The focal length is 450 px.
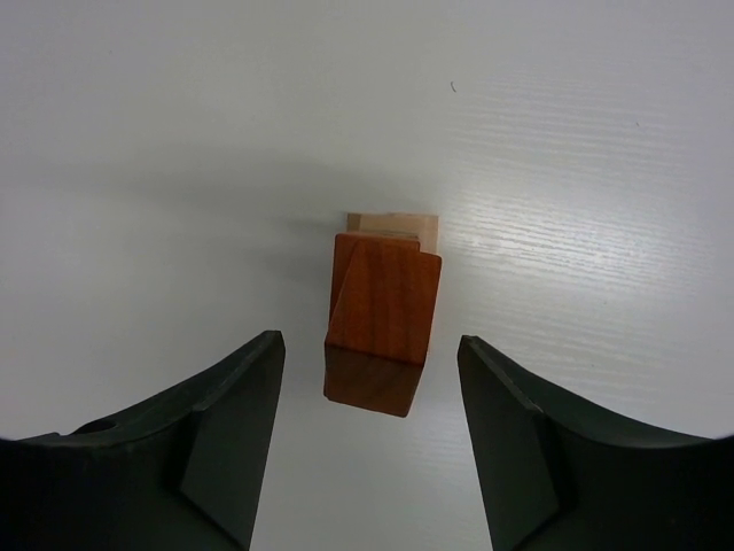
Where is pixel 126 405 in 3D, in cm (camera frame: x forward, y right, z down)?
(28.6, -15.9, 8.0)

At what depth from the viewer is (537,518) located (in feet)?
0.256

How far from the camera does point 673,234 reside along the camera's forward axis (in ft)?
0.787

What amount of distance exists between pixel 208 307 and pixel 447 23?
0.210 metres

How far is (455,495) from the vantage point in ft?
0.884

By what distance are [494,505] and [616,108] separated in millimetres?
218

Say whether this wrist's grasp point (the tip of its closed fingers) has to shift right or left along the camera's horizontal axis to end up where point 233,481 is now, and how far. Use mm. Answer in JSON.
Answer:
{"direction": "left", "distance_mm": 28}

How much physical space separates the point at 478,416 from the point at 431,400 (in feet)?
0.487

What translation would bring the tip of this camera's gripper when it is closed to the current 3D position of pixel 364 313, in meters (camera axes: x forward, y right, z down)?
(0.008, -0.001, -0.010)

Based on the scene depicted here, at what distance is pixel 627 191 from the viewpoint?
24.0 cm

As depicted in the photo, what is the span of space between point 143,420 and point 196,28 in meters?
0.251

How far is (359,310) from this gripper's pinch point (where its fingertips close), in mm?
14

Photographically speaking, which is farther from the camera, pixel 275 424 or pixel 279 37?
pixel 275 424

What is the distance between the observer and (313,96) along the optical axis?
25.1 cm

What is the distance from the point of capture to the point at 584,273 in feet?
0.810

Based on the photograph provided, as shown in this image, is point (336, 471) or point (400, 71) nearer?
point (400, 71)

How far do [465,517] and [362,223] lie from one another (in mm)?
186

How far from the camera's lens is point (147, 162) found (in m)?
0.265

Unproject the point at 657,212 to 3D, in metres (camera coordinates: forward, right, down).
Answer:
(0.239, 0.151, -0.036)

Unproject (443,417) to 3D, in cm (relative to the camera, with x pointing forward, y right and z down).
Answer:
(26.5, 4.0, 8.0)

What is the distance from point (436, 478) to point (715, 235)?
205 mm

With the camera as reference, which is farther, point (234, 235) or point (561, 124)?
point (234, 235)

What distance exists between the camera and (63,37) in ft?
0.859

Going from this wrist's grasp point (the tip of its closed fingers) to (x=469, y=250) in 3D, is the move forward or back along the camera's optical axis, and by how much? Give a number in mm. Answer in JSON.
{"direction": "forward", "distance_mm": 103}

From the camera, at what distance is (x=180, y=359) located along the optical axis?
27.8cm
